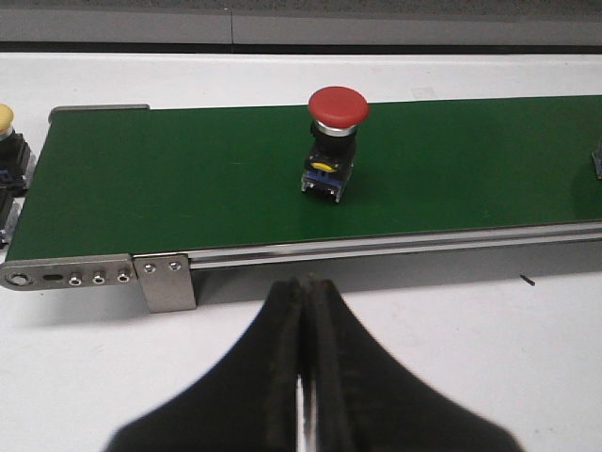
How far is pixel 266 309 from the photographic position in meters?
0.100

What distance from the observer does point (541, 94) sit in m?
0.579

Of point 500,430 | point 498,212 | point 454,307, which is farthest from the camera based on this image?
point 454,307

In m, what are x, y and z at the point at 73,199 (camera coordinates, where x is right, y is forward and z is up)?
(-0.158, 0.322, 0.004)

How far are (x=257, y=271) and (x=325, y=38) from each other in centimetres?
35.6

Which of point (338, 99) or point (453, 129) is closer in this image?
point (338, 99)

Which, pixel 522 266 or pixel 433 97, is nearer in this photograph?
pixel 522 266

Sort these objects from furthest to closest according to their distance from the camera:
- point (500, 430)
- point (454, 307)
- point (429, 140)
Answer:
1. point (429, 140)
2. point (454, 307)
3. point (500, 430)

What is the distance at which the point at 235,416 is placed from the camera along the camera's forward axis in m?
0.062

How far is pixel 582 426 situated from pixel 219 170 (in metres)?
0.310

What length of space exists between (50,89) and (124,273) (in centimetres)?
31.7

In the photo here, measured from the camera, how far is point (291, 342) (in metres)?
0.087

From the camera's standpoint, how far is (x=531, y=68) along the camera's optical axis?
619mm

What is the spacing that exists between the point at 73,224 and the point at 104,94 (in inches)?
9.98

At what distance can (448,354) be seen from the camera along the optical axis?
34.1 centimetres

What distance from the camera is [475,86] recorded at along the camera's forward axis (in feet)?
1.901

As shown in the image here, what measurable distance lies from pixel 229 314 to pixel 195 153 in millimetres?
127

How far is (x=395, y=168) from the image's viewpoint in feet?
1.200

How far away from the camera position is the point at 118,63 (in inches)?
21.75

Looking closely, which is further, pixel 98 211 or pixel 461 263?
pixel 461 263

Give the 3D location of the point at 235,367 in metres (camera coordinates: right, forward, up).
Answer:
(-0.011, 0.076, -0.027)

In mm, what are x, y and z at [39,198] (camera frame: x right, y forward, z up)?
(-180, 320, 5)

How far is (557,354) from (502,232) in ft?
0.339
